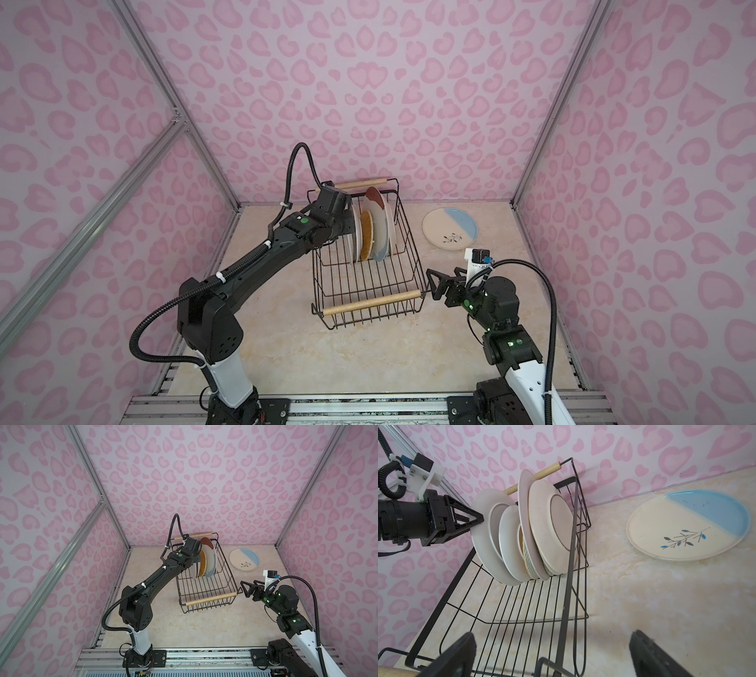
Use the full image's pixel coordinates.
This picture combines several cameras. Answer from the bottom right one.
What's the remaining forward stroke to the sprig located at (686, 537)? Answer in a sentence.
The gripper's remaining advance to be level with the sprig located at (686, 537) is 236mm.
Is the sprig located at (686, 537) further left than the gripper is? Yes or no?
No.
